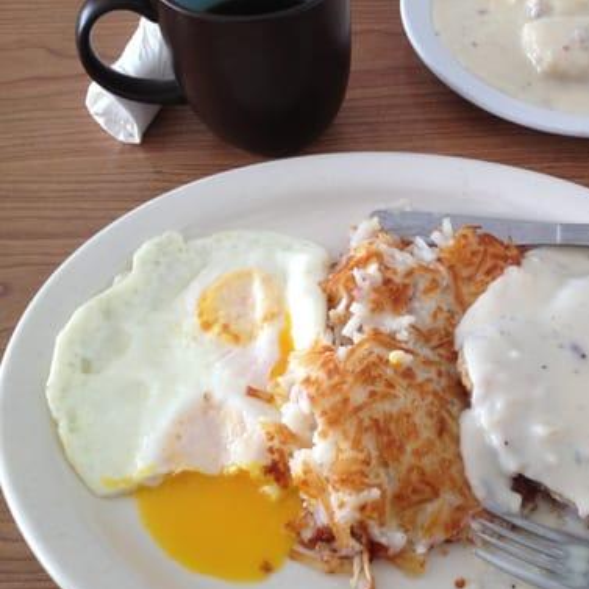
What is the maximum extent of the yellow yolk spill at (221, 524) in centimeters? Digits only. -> 6.2
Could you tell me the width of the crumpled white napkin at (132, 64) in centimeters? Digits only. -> 3.5
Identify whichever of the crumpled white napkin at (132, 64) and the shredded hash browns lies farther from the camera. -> crumpled white napkin
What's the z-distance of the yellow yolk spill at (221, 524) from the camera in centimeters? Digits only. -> 50.0
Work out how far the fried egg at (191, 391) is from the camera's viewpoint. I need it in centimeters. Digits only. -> 53.2
